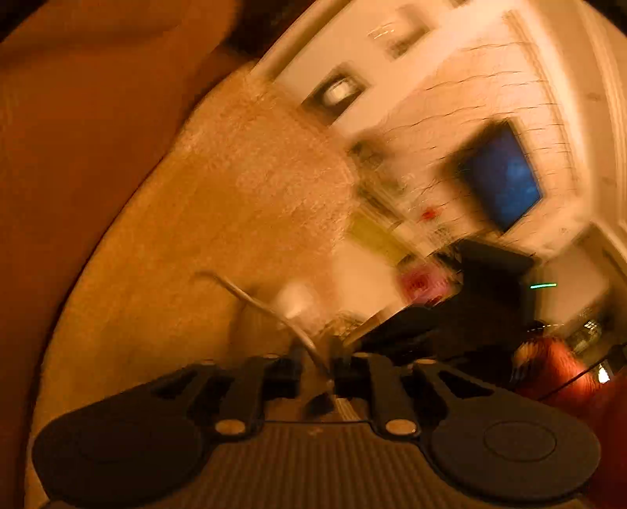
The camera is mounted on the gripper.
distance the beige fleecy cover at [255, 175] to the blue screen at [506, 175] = 7 feet
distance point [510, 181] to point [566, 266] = 8 feet
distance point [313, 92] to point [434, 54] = 3 feet
